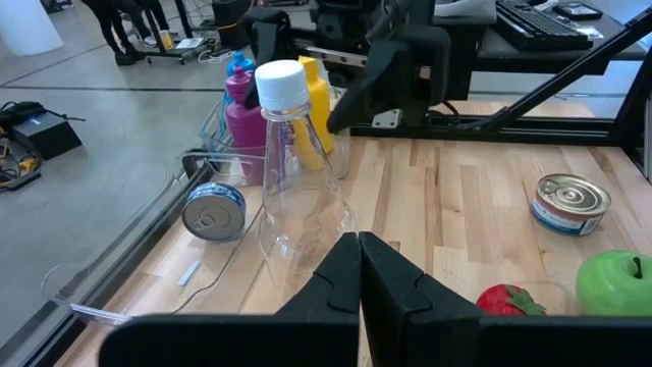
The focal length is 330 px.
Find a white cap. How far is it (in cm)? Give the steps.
Position in the image: (281, 86)
Opposite edges: (256, 89), (306, 80)
Apparent size = √((306 - 256)² + (89 - 80)²) = 51 px
True size ≈ 2.9 cm
Distance = focal length × true size / apparent size = 330 × 2.9 / 51 = 18.8 cm
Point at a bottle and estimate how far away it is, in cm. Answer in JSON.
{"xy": [302, 182], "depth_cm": 22.5}
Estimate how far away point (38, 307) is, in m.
1.467
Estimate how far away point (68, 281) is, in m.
0.427
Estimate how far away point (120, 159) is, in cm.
241.3
